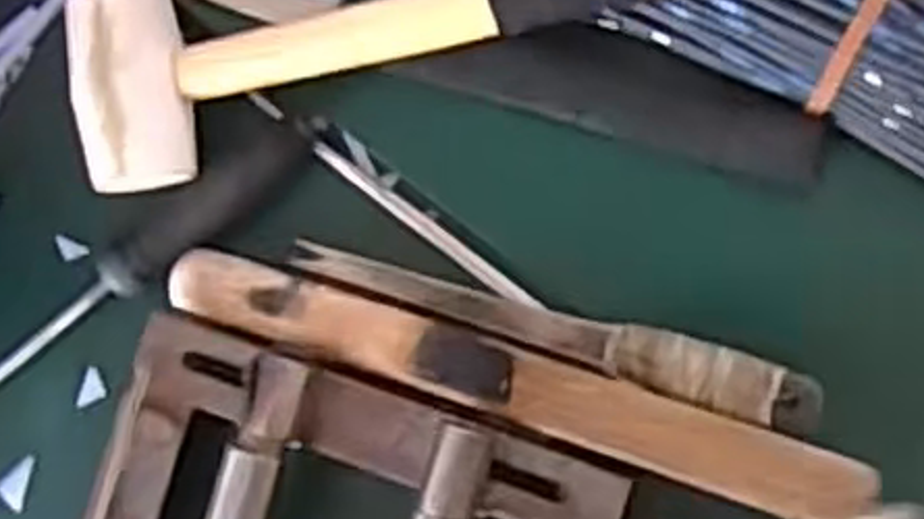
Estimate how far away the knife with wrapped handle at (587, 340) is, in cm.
53.4
